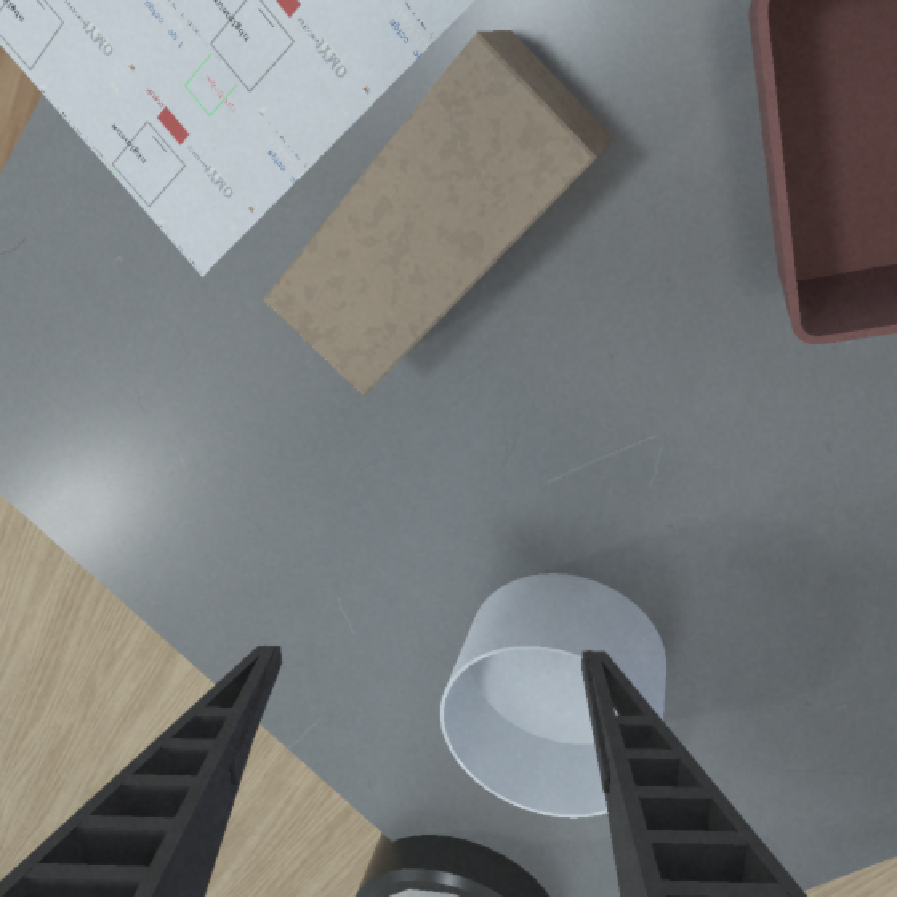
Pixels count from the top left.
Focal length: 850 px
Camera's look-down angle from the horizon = 59°
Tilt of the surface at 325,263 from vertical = 90°
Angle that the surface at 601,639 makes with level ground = 90°
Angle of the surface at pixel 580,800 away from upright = 0°
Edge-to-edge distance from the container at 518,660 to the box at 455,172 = 3.4 inches
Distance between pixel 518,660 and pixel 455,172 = 6.7 inches
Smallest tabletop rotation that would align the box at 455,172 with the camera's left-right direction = 48°
